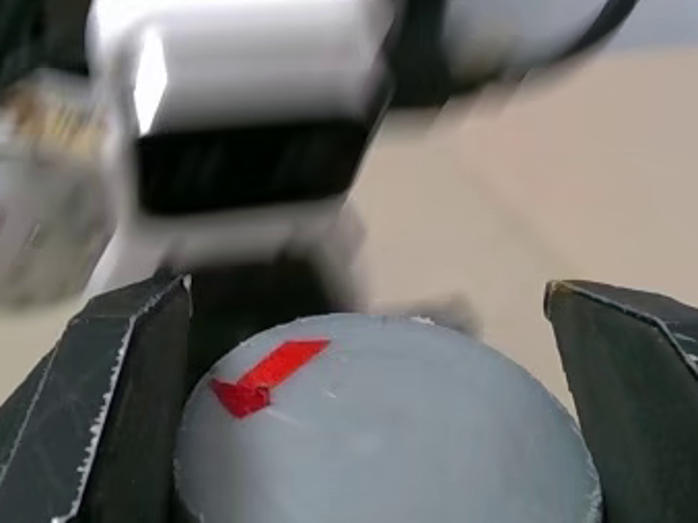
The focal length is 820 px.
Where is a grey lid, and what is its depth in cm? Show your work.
Pixel: (404, 511)
Edges: (180, 517), (597, 484)
Apparent span = √((597 − 180)² + (517 − 484)²) = 418 px
True span ≈ 4.3 cm
Distance = focal length × true span / apparent span = 820 × 4.3 / 418 = 8.4 cm
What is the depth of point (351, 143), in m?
0.148
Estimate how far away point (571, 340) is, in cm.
10.4
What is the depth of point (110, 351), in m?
0.078
